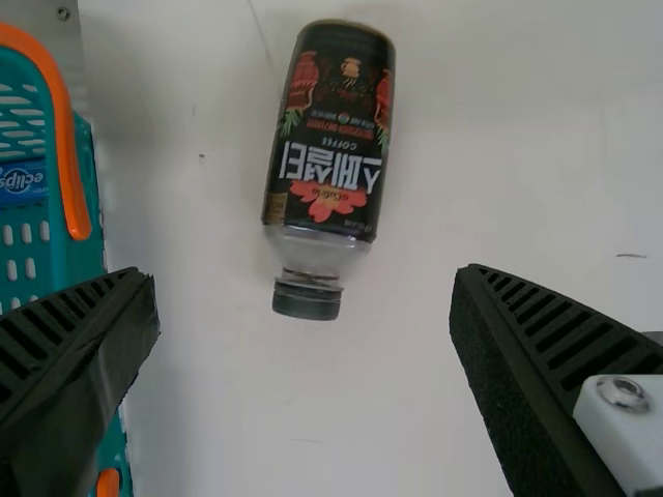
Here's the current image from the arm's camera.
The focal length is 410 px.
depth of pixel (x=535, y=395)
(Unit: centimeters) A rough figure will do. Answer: ~7 centimeters
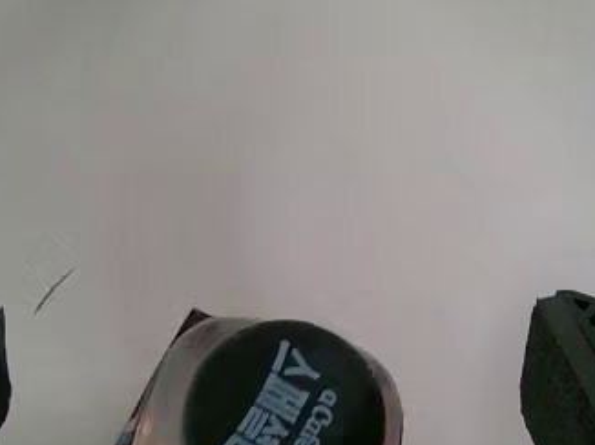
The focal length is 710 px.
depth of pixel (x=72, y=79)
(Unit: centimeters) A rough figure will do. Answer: ~35 centimeters
